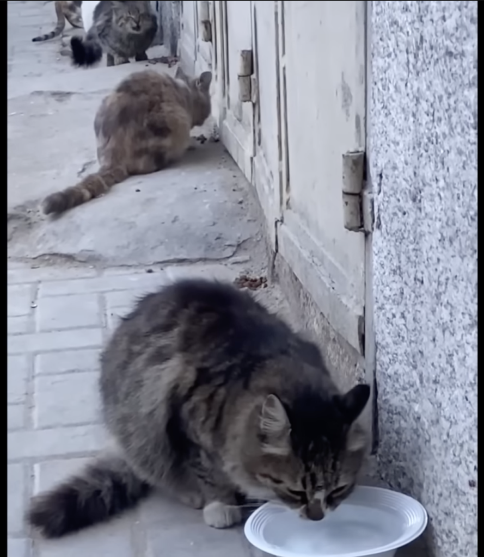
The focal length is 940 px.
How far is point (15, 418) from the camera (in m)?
2.949
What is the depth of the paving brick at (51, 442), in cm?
279.7
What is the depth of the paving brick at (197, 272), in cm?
407.0
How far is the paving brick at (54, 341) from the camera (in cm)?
349.8
